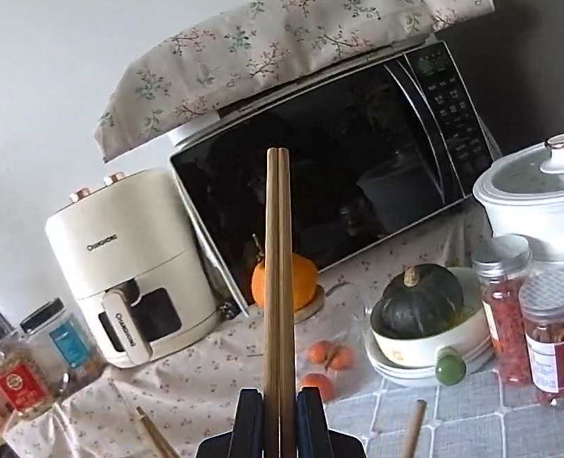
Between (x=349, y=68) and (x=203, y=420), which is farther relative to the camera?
(x=203, y=420)

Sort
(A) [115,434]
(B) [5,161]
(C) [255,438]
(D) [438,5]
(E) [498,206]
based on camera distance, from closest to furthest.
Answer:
(C) [255,438] < (E) [498,206] < (D) [438,5] < (A) [115,434] < (B) [5,161]

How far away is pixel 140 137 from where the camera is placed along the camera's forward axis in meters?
0.500

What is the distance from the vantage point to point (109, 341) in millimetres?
645

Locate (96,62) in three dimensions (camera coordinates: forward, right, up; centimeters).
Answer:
(82.3, -39.8, 37.6)

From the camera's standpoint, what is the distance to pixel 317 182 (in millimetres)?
592

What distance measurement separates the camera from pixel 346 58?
0.570 metres

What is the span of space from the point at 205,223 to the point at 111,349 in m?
0.280

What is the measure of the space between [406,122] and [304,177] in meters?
0.172

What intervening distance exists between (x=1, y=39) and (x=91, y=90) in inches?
11.86

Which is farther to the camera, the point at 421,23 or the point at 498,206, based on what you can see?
the point at 421,23

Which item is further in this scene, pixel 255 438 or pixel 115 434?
pixel 115 434

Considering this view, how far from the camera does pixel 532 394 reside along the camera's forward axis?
348mm

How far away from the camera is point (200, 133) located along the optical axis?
0.566m

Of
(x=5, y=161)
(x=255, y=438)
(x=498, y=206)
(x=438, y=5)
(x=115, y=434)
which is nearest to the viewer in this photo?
(x=255, y=438)

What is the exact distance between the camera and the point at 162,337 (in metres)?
0.643

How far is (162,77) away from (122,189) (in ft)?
0.642

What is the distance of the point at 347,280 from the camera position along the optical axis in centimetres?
63.6

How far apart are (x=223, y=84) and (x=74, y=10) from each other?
0.576 m

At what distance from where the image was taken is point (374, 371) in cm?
51.3

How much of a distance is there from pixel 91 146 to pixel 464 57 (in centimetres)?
81.7

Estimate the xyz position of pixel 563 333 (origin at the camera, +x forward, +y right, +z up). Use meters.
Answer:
(0.290, 0.234, -0.078)

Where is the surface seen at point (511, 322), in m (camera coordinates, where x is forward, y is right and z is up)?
(0.346, 0.212, -0.079)
